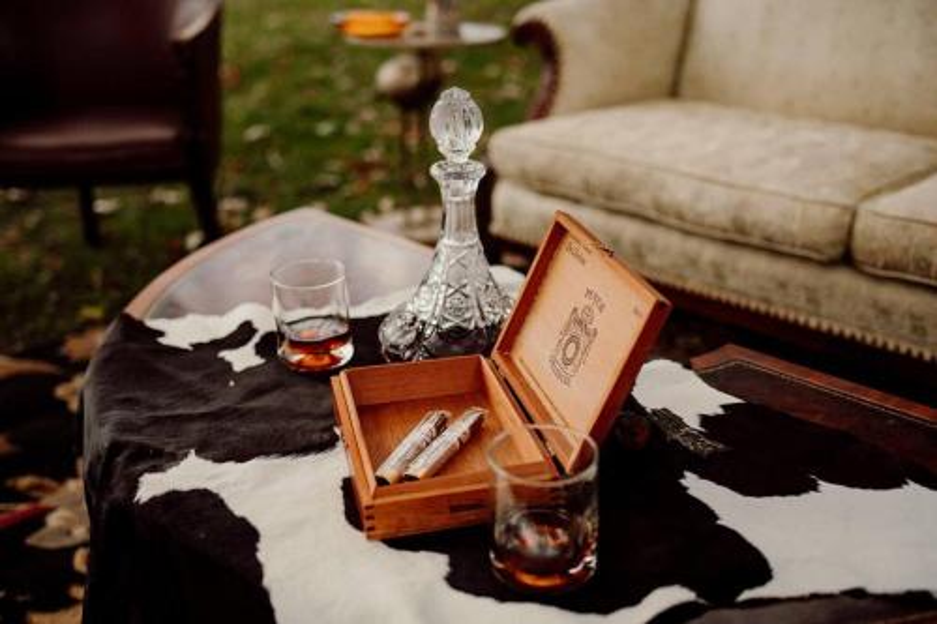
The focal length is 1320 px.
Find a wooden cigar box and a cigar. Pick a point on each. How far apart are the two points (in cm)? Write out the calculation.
Wooden cigar box: pixel (516, 385), depth ≈ 110.4 cm
Cigar: pixel (445, 445), depth ≈ 103.8 cm
Difference in the image plane ≈ 7.3 cm
Depth difference = 110.4 - 103.8 = 6.6 cm
Total distance = sqrt(difference in the image plane^2 + depth difference^2) = sqrt(7.3^2 + 6.6^2) = 9.8 cm
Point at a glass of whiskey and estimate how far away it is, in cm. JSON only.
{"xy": [544, 516], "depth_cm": 92.9}
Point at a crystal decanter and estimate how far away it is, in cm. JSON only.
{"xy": [456, 257], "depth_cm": 120.2}
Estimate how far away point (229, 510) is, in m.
1.02
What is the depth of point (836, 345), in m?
1.67
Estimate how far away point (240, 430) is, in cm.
111.1
